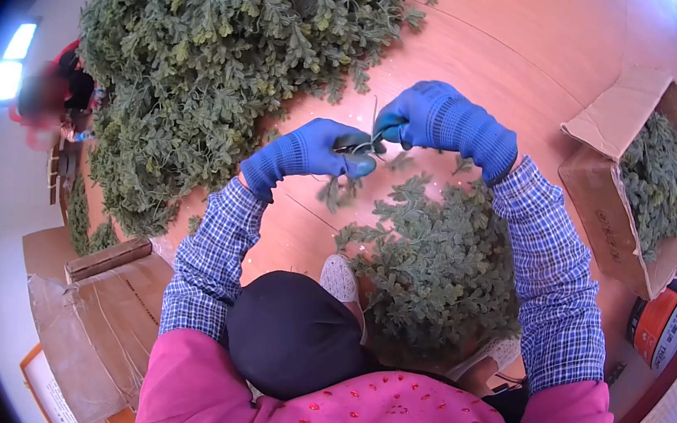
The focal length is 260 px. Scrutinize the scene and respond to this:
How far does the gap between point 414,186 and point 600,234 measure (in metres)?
0.435

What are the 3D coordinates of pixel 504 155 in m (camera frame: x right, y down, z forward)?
(0.144, -0.051, 0.187)

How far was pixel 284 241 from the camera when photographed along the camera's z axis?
64.9cm

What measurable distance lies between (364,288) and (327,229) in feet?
0.542

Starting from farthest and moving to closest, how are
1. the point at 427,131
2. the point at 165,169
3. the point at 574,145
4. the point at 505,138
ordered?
the point at 165,169
the point at 574,145
the point at 427,131
the point at 505,138

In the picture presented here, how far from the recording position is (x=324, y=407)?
0.184 m

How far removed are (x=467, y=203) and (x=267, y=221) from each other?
488 millimetres

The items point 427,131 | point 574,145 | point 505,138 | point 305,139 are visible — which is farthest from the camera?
point 574,145

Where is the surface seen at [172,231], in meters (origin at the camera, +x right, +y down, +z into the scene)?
(-0.644, 0.070, 0.833)

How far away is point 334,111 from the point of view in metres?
0.568

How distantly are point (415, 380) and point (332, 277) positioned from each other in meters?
0.346

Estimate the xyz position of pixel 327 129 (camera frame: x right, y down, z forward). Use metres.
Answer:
(-0.014, -0.096, 0.290)

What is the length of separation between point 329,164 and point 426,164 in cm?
29.1

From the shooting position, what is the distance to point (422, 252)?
1.590 ft

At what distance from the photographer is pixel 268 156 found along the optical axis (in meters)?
0.278

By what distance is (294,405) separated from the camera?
0.605 feet

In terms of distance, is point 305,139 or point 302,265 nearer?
point 305,139

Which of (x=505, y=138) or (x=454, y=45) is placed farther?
(x=454, y=45)

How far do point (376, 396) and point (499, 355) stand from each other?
0.448m

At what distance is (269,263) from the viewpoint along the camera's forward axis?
67.7 cm

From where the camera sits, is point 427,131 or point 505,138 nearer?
point 505,138

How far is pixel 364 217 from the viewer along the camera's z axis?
1.858 ft

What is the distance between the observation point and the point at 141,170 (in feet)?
1.781
